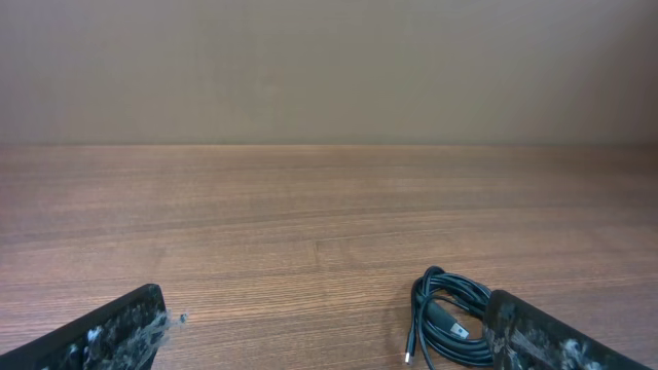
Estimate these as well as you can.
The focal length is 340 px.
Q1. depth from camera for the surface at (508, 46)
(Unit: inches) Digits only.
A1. 24.3

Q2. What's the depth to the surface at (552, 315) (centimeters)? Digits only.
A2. 32.1

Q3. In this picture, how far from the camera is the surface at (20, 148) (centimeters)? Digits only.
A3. 52.0

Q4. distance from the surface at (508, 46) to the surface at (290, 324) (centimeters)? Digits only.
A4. 62.2

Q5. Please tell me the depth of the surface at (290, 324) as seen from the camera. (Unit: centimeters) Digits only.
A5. 28.8

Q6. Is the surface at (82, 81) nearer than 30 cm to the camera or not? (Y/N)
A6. N

